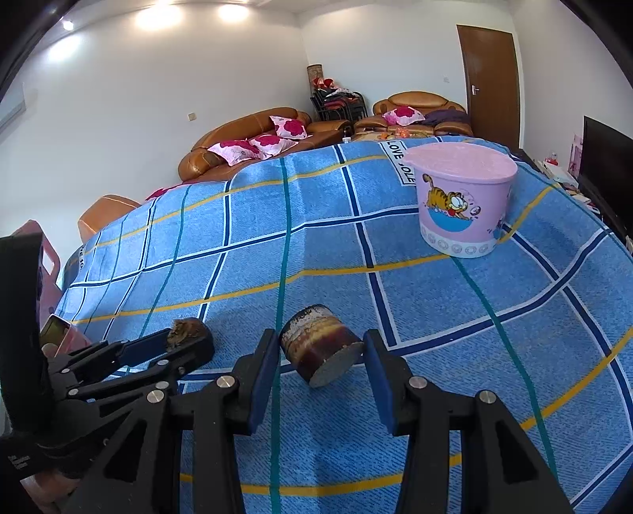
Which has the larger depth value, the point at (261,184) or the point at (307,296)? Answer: The point at (261,184)
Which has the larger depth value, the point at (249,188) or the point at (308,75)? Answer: The point at (308,75)
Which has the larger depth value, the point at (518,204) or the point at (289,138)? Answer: The point at (289,138)
